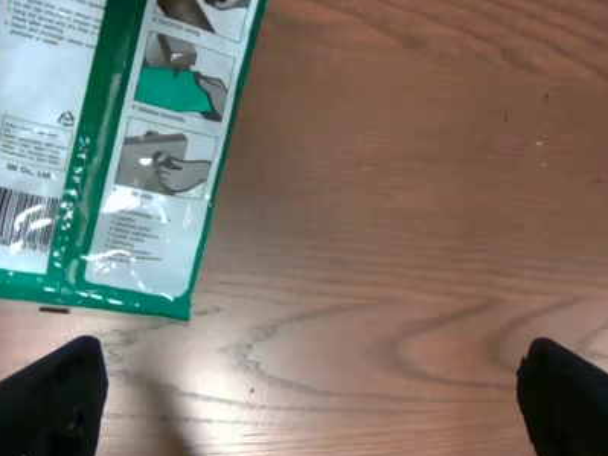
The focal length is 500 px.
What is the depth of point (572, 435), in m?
0.079
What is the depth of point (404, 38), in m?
0.328
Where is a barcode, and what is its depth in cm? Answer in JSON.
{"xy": [19, 212], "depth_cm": 26.6}
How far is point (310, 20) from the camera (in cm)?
30.8
